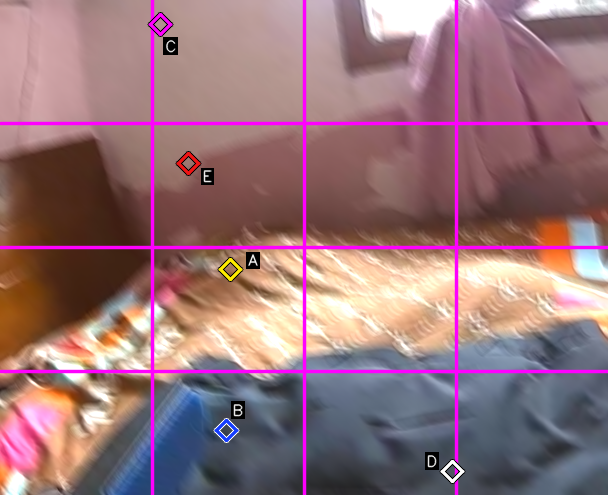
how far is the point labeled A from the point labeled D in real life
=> around 909 mm
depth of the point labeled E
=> around 1593 mm
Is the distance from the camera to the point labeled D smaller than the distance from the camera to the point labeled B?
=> yes
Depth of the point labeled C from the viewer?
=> around 1487 mm
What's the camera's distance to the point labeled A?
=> around 1188 mm
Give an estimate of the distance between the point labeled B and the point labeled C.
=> around 1393 mm
